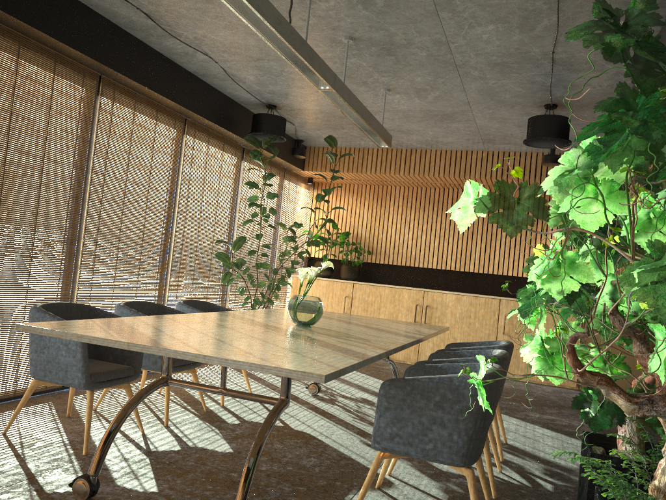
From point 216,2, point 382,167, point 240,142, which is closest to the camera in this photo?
point 216,2

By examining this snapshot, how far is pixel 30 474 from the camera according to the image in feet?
11.3

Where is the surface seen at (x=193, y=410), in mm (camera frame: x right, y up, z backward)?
(-1276, -1466, -5274)

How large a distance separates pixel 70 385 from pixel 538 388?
671cm

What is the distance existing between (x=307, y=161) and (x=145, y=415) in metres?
5.87

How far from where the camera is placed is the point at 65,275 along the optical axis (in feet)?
18.1

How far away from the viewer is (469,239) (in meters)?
10.0

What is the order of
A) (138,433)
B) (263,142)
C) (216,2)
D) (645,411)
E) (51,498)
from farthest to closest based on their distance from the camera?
(263,142)
(216,2)
(138,433)
(51,498)
(645,411)

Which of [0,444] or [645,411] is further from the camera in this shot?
[0,444]

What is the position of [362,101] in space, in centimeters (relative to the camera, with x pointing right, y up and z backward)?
(36, 181, -706)

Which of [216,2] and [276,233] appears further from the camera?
[276,233]

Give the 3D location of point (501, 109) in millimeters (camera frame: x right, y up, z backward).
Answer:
(1975, 1654, -6777)

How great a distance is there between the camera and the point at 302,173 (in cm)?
1015

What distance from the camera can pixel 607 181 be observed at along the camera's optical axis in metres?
0.86

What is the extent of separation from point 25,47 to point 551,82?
15.9 feet

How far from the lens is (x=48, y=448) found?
3906 millimetres

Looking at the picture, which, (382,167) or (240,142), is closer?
(240,142)

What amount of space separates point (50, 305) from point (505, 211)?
13.9 ft

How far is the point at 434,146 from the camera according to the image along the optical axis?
29.4 ft

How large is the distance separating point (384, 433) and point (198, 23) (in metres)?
3.96

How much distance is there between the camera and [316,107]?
7.51 metres

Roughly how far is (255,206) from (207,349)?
5278mm

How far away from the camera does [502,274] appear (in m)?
9.98
